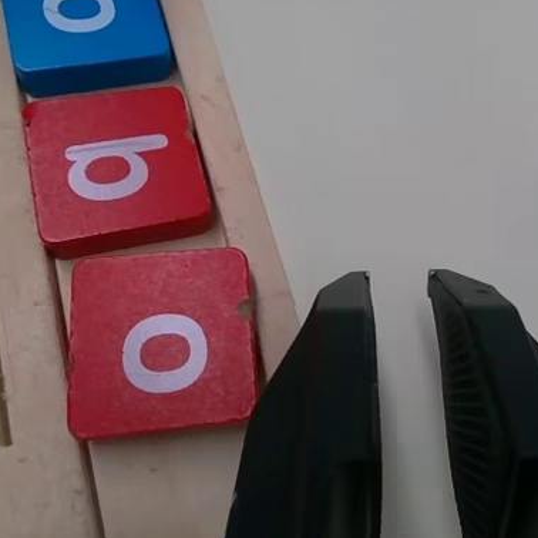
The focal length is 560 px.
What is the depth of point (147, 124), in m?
0.114
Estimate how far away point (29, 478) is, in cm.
9.2
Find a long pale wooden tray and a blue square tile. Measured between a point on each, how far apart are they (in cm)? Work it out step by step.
Long pale wooden tray: at (49, 507), depth ~ 9.1 cm
Blue square tile: at (87, 30), depth ~ 11.8 cm
Gap in the image plane ~ 8.8 cm
Depth gap = 11.8 - 9.1 = 2.7 cm
Distance = sqrt(gap in the image plane**2 + depth gap**2) = sqrt(8.8**2 + 2.7**2) = 9.2 cm
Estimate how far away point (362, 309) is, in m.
0.083
